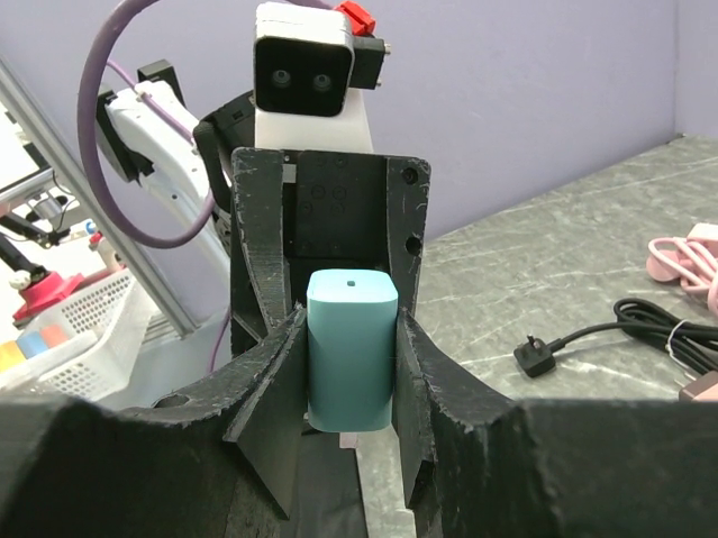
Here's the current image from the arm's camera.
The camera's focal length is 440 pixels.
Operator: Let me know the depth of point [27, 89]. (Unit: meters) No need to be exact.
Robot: Close to 0.65 m.
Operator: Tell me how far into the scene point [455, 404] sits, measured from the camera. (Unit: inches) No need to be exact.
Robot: Maybe 3 in.
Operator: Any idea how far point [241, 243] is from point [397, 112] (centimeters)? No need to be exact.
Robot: About 62 cm.
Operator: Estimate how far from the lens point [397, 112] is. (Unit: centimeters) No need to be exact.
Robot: The depth is 75 cm.
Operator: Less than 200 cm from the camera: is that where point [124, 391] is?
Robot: yes
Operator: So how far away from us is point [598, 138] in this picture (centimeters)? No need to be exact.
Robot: Approximately 82 cm.
